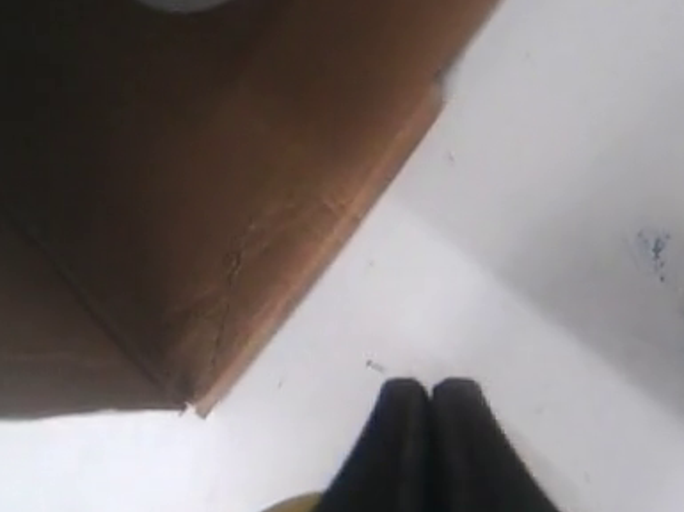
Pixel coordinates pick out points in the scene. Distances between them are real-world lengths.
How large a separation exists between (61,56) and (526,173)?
0.527ft

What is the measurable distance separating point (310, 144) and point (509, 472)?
0.15 m

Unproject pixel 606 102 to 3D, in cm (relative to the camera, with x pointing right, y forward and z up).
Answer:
(6.0, 19.4, 3.5)

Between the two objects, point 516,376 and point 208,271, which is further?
point 208,271

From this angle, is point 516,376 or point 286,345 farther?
point 286,345

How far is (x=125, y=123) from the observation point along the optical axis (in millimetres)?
263

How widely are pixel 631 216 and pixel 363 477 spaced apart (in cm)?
11.8

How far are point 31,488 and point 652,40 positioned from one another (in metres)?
0.21

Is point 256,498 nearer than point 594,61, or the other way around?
point 594,61

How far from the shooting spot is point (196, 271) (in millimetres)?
237

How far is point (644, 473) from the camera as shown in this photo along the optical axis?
0.581 feet

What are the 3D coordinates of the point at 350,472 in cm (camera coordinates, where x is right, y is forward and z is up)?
(0.1, 9.3, -2.2)

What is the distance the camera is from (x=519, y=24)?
209 mm

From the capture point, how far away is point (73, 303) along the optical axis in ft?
0.81

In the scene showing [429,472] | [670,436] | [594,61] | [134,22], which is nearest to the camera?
[429,472]

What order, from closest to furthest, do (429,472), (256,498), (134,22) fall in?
(429,472), (256,498), (134,22)

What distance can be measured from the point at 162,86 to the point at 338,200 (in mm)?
72

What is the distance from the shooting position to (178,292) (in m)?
0.24

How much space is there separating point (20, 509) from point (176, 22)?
0.15 meters

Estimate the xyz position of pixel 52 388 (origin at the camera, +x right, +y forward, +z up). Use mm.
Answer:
(-61, 196, -28)

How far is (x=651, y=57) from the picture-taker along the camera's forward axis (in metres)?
0.19

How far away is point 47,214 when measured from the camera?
10.70 inches

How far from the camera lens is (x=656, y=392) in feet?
0.58
